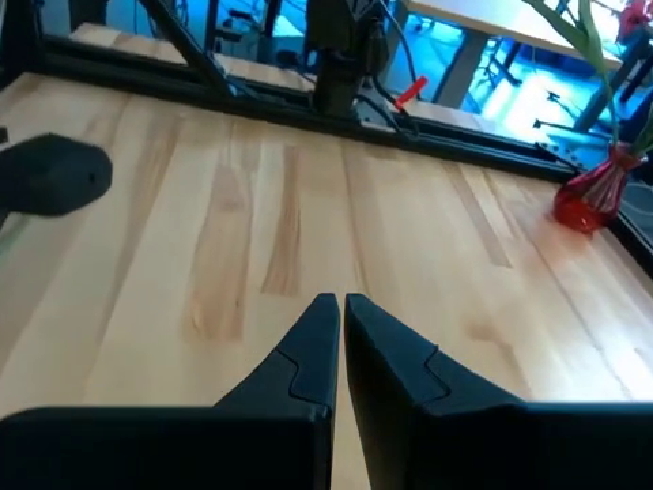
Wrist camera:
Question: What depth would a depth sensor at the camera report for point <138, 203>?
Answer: 37.2 centimeters

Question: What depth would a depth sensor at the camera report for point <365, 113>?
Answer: 57.0 centimeters

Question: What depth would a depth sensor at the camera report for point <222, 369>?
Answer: 28.1 centimeters

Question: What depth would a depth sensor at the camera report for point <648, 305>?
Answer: 46.3 centimeters

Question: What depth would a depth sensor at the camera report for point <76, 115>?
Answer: 44.6 centimeters

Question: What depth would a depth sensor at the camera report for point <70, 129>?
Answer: 42.3 centimeters

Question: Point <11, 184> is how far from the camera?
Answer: 21.1 centimeters

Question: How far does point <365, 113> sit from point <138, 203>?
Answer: 31.9 centimeters

